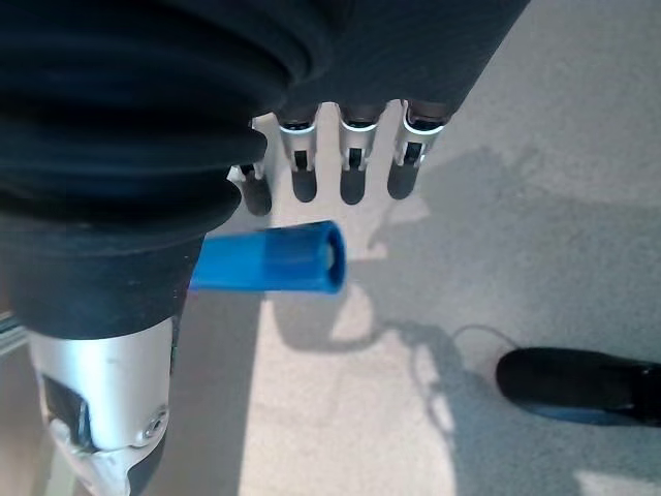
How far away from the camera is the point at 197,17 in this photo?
0.148 feet

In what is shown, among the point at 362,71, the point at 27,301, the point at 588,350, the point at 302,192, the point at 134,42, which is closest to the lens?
the point at 134,42

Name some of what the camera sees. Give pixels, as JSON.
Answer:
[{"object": "blue handle", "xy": [271, 259]}]

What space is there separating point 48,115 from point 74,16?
0.44 inches

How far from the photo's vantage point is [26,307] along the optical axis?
63 mm

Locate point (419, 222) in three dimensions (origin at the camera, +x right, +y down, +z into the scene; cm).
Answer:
(12.4, -4.9, 38.5)

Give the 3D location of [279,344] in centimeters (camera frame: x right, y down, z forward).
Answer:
(-4.5, 10.1, 40.7)

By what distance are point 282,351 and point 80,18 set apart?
0.392 meters

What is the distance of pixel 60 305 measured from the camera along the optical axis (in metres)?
0.063

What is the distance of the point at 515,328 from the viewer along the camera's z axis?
1.157ft

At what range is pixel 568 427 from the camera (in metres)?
0.332

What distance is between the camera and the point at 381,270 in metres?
0.390

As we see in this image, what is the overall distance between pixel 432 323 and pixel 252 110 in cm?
34.9

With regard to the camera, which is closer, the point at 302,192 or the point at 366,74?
the point at 366,74

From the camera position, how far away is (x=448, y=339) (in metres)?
0.362

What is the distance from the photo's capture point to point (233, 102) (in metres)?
0.057

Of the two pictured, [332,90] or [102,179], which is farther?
[332,90]
